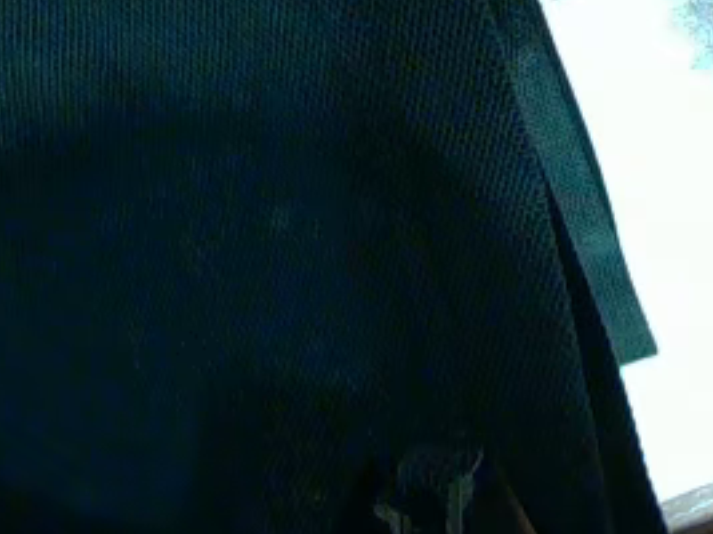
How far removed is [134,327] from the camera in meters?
0.169

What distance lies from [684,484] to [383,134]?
6.99 inches

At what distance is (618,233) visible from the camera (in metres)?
0.183

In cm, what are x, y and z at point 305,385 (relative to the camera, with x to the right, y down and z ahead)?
(-0.9, 2.2, 16.6)

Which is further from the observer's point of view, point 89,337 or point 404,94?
point 89,337

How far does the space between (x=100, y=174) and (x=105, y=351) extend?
0.123ft

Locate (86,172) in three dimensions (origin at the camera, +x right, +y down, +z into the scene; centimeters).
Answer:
(-4.6, -1.7, 15.4)

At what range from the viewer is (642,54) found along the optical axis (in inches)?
5.99

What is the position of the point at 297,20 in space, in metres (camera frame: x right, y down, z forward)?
(-0.009, -0.039, 0.134)

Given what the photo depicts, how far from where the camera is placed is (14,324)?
0.172m

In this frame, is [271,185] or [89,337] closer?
[271,185]

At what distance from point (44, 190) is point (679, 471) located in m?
0.196

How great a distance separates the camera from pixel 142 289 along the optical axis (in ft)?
0.541

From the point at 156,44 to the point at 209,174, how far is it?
0.081 feet

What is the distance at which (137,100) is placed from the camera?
14.5cm

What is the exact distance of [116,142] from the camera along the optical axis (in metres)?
0.150

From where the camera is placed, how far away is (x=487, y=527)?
0.075 meters

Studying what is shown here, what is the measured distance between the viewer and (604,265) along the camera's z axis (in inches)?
7.27

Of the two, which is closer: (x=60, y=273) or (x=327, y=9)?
(x=327, y=9)

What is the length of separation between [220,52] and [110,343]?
6.4 cm

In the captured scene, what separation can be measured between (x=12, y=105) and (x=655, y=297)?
14.2cm
